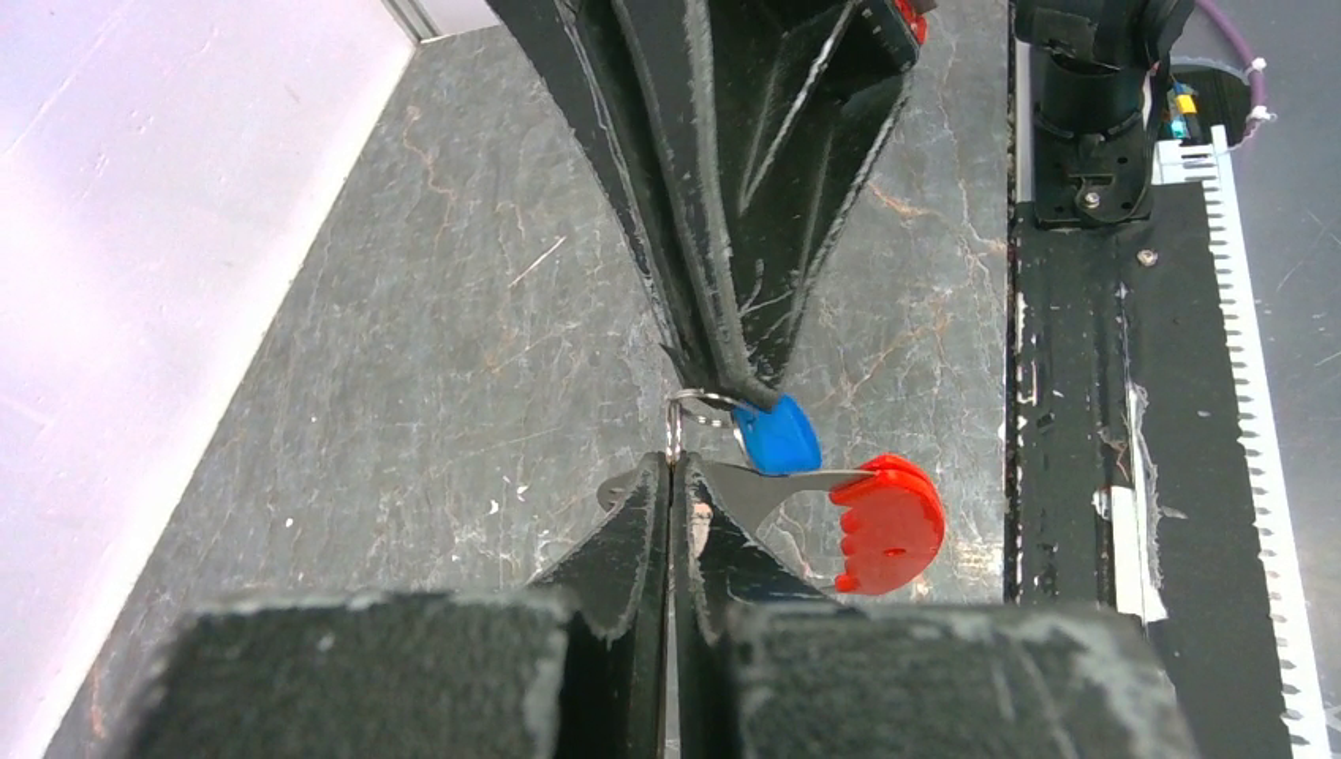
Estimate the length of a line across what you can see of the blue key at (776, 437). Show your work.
Real size ≈ 1.6 cm
Edges: (745, 448), (809, 427)
Size in pixels = √((809 - 745)² + (448 - 427)²) = 67 px
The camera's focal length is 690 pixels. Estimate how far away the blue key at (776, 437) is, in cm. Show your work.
Distance = focal length × real size / size in pixels = 690 × 1.6 / 67 = 16.5 cm
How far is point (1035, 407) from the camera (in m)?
0.417
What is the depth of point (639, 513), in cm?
10.8
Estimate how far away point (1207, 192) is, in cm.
44.5
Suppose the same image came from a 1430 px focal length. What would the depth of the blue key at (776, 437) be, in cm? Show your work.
Distance = focal length × real size / size in pixels = 1430 × 1.6 / 67 = 34.1 cm
